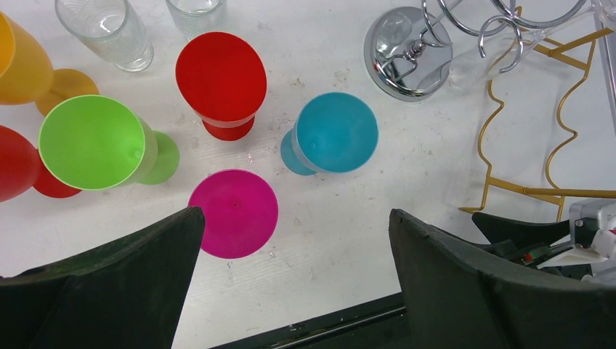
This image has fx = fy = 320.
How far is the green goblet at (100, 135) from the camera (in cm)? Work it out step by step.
Actual size: about 8.1 cm
Edge pixels: (96, 95), (107, 188)
Size in the image = sqrt((107 - 96)^2 + (188 - 95)^2) = 94 px
Distance = focal length * actual size / size in the image = 320 * 8.1 / 94 = 27.6 cm
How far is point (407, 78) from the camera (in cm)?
49.1
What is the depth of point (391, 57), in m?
0.485
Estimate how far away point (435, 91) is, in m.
0.508
